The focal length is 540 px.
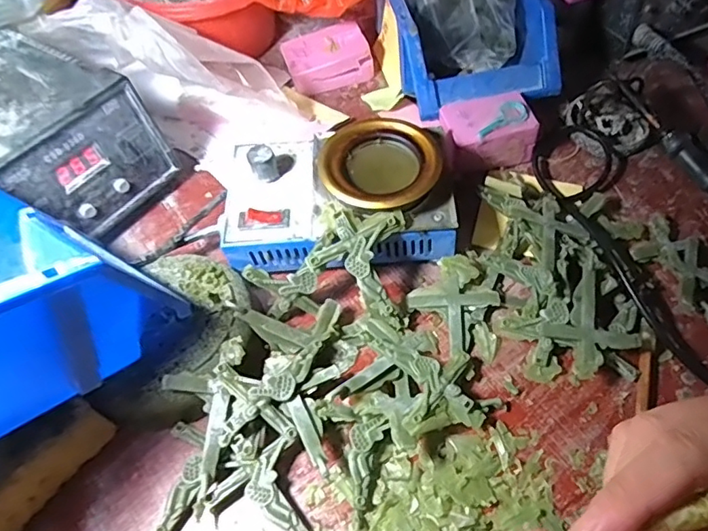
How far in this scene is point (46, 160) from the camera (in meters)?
0.364

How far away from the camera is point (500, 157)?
41.2cm

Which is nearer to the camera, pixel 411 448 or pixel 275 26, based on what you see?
pixel 411 448

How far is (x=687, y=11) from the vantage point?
43.9cm

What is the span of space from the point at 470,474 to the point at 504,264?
141mm

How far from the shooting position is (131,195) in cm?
41.6

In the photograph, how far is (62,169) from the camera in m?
0.375

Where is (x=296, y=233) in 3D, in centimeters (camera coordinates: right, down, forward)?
(-3.4, -2.0, 35.6)

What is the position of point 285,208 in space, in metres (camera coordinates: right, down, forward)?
(-0.042, -0.037, 0.368)

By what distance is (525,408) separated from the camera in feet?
1.025

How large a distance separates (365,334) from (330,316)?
0.026 meters

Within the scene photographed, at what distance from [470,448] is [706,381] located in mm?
155

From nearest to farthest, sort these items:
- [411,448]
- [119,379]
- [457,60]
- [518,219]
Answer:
[411,448] → [119,379] → [518,219] → [457,60]

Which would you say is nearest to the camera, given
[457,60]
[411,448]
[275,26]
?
[411,448]

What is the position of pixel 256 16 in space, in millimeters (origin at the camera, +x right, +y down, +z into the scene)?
(-83, -224, 520)

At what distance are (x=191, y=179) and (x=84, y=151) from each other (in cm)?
8.2

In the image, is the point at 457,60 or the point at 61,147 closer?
the point at 61,147

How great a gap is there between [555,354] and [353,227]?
0.495 ft

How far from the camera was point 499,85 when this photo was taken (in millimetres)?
428

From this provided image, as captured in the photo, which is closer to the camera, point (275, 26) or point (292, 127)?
point (292, 127)

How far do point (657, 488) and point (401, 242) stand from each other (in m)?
0.227

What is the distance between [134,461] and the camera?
0.328m

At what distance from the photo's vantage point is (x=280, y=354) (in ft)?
1.108
